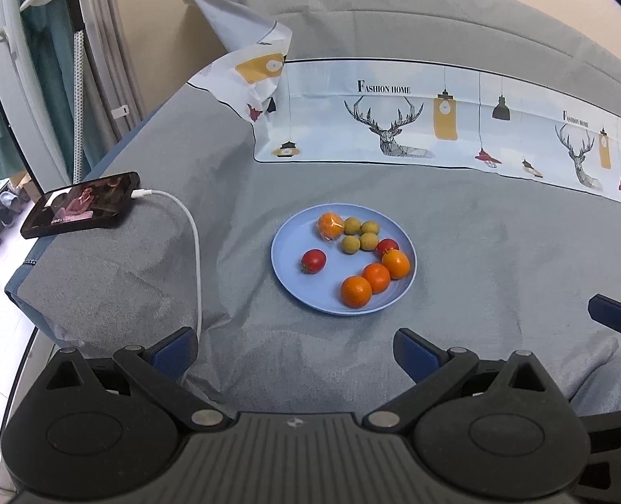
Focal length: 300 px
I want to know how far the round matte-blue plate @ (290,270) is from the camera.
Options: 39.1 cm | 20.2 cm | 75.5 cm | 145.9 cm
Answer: 39.1 cm
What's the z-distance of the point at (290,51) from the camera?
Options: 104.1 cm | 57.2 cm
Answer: 57.2 cm
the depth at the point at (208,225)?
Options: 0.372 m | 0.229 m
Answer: 0.372 m
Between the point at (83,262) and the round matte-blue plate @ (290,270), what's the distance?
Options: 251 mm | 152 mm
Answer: 251 mm
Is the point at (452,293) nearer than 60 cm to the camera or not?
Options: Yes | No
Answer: Yes
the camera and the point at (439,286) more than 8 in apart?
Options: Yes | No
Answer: Yes
